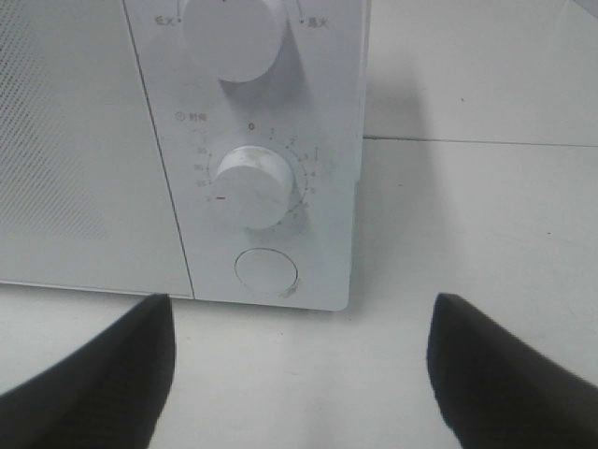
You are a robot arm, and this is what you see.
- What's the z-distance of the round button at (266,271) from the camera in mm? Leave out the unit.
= 263
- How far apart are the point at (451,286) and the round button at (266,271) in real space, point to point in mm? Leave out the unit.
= 134
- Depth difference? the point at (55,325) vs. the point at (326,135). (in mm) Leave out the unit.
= 82
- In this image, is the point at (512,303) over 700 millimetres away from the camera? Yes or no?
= no
